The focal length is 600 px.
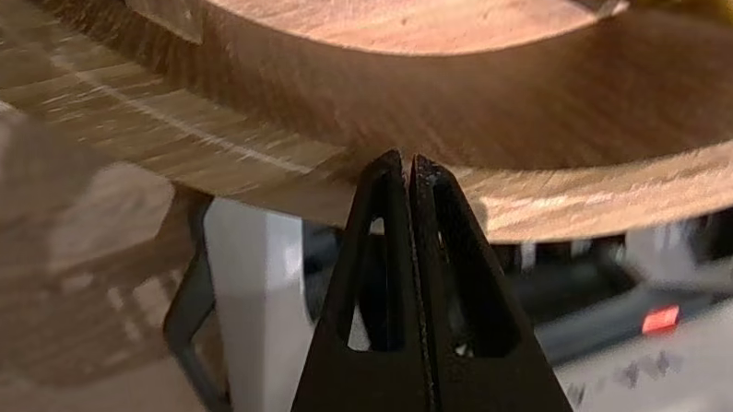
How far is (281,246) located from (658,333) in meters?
0.322

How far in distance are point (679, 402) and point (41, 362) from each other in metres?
0.861

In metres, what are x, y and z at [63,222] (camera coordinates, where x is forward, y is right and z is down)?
(0.786, -0.403, 0.021)

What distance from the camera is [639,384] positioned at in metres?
0.322

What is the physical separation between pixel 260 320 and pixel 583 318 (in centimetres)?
31.3

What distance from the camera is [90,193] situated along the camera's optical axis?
776 millimetres

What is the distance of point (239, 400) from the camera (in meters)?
0.627

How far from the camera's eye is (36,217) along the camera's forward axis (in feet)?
2.533

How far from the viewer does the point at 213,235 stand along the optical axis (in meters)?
0.544

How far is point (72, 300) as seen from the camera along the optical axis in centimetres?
84.0

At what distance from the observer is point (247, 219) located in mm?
536

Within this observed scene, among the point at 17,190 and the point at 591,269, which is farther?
the point at 17,190

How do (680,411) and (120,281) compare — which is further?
(120,281)

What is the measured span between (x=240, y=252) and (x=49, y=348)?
49.6 centimetres

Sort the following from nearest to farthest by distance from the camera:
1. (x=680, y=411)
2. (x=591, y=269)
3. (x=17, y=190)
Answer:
(x=680, y=411) < (x=591, y=269) < (x=17, y=190)

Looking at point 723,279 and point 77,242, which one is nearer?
point 723,279

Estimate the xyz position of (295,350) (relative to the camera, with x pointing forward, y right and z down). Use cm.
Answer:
(59.0, -7.0, 14.1)

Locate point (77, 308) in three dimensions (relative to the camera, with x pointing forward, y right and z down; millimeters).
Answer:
(847, -412, 145)

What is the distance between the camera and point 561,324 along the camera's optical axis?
1.262ft

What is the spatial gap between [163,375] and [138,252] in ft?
0.733

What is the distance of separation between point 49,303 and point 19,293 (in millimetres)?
40

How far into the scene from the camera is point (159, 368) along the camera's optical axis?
92.3cm

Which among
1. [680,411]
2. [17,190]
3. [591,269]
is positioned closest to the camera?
[680,411]
